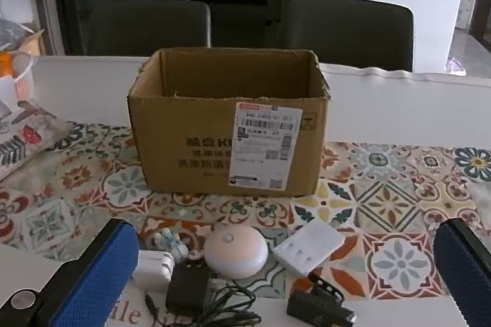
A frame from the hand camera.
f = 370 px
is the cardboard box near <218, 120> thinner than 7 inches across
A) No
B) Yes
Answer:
A) No
